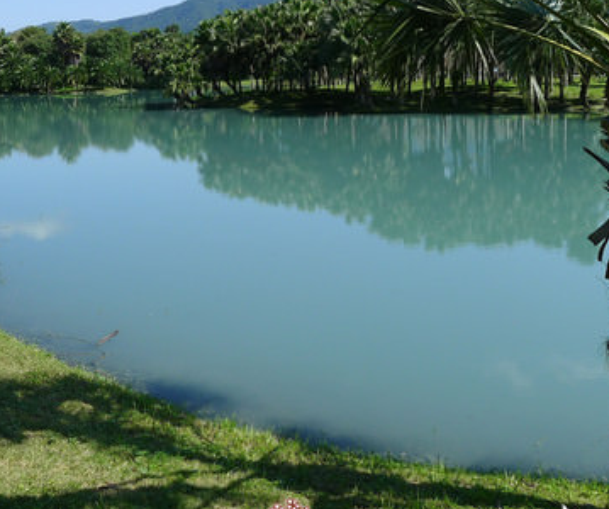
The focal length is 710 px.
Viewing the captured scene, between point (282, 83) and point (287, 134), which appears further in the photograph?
point (282, 83)

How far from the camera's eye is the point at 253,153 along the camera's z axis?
33.3 meters

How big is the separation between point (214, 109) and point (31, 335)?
5409cm

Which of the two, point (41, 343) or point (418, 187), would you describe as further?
point (418, 187)

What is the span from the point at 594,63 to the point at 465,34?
3.08 ft

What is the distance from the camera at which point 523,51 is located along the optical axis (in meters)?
4.97

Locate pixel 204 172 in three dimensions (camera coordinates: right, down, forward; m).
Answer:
(-4.05, -3.32, 28.21)

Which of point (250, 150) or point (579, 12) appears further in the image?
point (250, 150)

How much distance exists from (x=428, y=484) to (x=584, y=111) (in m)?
35.1

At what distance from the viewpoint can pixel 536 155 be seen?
29461mm

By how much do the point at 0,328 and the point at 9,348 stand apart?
174cm

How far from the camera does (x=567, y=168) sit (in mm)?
25966

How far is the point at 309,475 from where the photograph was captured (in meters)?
5.42

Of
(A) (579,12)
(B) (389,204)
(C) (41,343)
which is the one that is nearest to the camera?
(A) (579,12)

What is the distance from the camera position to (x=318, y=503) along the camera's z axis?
15.9 ft

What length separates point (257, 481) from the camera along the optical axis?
5111mm

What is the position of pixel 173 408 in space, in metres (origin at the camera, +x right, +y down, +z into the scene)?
(-1.43, 1.66, 7.74)

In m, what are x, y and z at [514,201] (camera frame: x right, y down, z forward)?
(5.93, -1.56, 20.90)

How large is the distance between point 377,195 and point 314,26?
3548 centimetres

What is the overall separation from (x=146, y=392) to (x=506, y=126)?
35.3 m

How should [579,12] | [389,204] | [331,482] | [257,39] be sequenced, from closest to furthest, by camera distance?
[579,12], [331,482], [389,204], [257,39]

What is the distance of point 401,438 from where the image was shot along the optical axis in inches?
290

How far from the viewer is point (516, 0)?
15.1 feet
